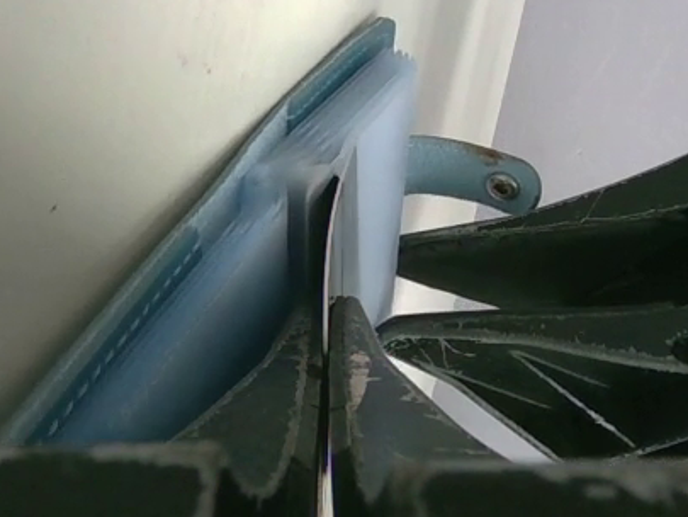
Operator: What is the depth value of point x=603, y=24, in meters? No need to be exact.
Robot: 0.54 meters.
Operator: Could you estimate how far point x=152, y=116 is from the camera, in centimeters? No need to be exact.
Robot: 10 centimeters.
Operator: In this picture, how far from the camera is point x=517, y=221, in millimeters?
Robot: 212 millimeters.
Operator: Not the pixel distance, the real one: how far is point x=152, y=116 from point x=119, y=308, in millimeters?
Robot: 27 millimeters.
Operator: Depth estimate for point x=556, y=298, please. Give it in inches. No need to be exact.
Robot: 9 inches.
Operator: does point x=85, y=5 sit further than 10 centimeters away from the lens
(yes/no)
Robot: No.
